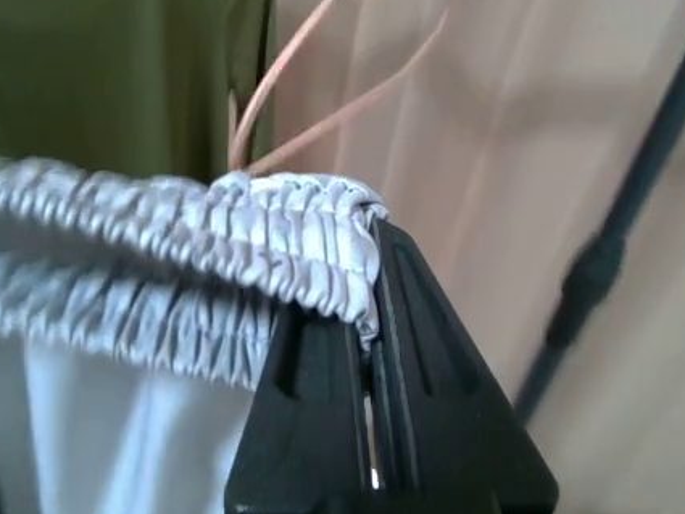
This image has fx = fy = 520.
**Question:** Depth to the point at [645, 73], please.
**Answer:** Estimated at 52.3 cm.

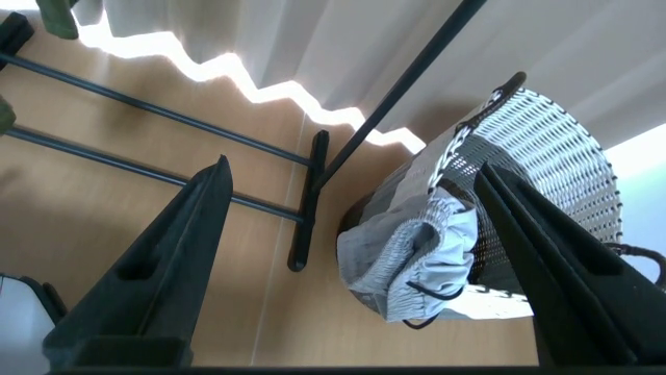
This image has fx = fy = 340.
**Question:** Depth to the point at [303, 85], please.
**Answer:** Estimated at 91.9 cm.

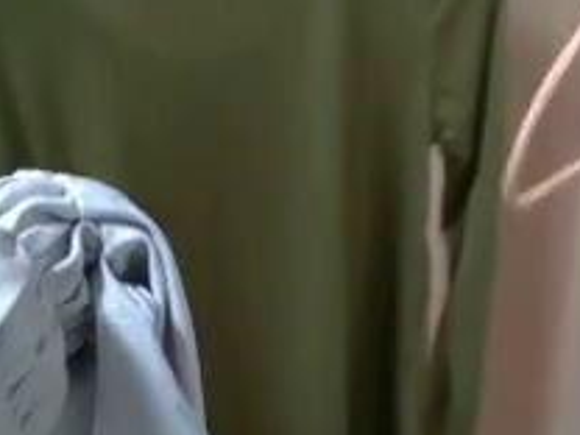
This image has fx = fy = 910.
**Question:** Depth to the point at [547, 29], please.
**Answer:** Estimated at 66.7 cm.

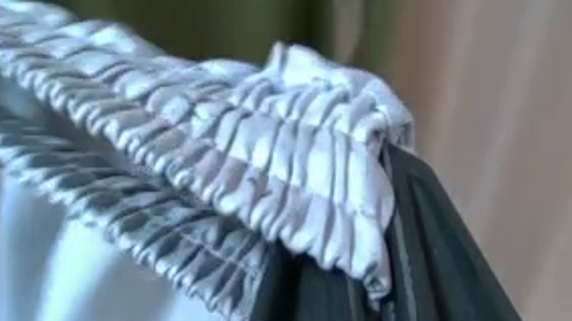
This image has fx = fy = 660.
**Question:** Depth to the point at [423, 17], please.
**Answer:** Estimated at 67.5 cm.

